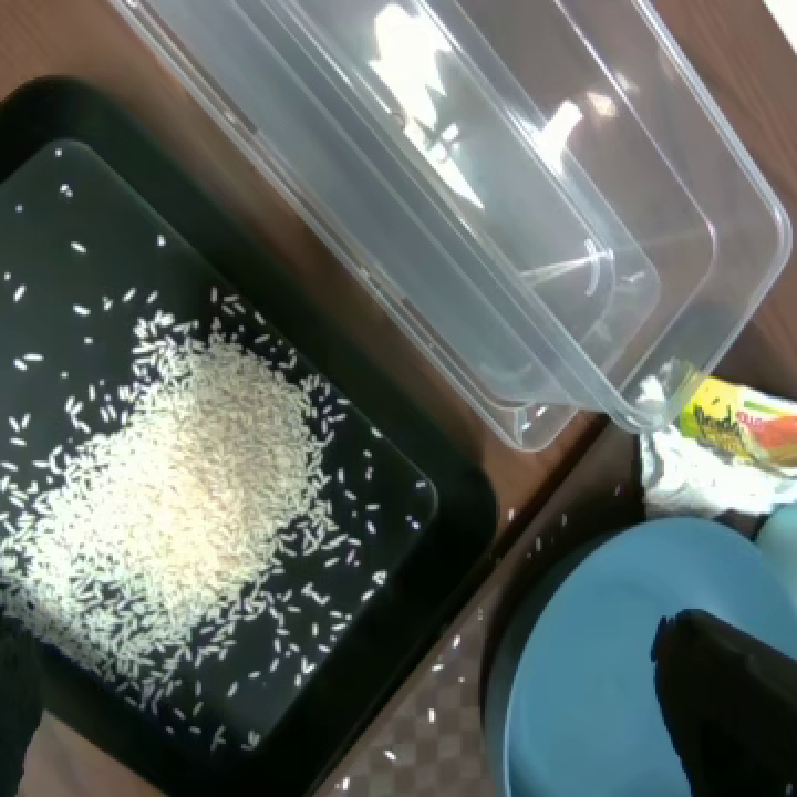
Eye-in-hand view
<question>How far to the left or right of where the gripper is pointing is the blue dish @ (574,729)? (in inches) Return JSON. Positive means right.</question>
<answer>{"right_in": 5.0}</answer>
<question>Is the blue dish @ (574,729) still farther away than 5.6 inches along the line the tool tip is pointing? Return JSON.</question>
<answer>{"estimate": true}</answer>
